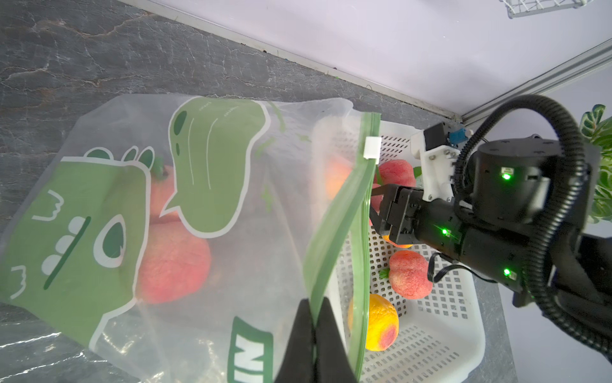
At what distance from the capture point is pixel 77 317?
7.24 inches

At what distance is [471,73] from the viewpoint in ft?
1.702

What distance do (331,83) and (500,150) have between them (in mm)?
359

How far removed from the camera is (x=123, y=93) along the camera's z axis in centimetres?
28.4

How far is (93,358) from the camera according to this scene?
0.220 metres

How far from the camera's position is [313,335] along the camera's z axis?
0.075 m

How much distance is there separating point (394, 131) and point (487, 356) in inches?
21.04

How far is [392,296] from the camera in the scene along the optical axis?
0.391 meters

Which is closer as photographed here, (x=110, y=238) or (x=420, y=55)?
(x=110, y=238)

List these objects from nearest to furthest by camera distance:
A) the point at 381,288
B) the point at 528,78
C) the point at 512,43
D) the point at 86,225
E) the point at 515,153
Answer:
the point at 515,153 < the point at 86,225 < the point at 381,288 < the point at 512,43 < the point at 528,78

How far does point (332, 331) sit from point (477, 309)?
1.282 ft

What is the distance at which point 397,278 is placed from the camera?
357mm

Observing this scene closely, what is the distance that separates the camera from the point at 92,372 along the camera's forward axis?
0.716 feet

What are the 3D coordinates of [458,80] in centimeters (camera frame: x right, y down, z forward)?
(37.9, -25.5, 54.2)

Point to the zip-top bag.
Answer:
(215, 198)

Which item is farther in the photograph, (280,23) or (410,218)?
(280,23)

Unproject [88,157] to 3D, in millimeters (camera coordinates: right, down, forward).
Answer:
(-248, -33, 241)

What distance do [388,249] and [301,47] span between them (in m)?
0.411
